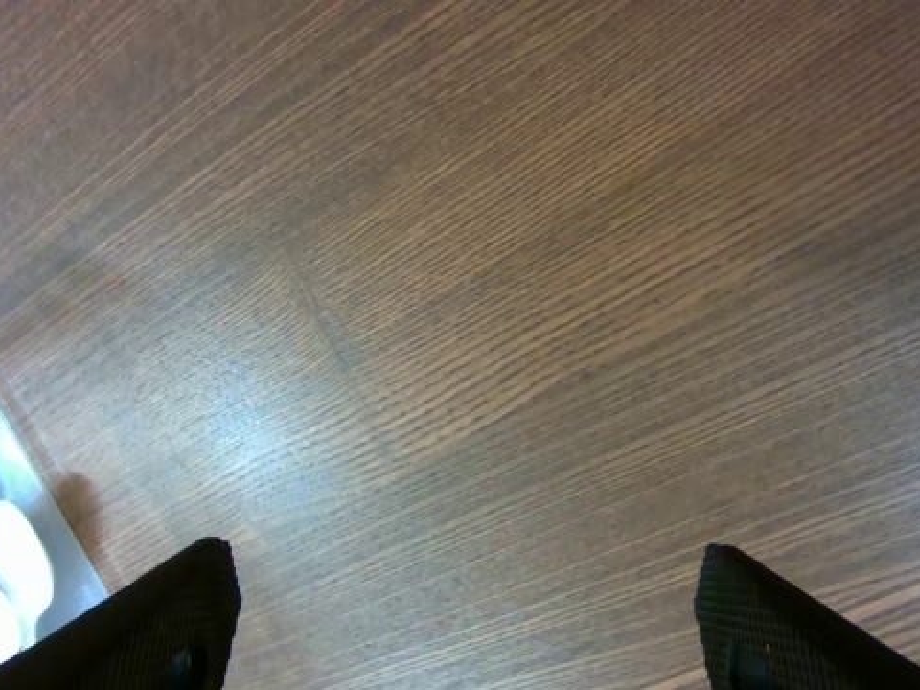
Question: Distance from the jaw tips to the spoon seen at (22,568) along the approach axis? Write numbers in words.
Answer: Five inches.

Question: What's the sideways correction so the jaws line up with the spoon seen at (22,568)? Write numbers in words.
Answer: Eight inches left.

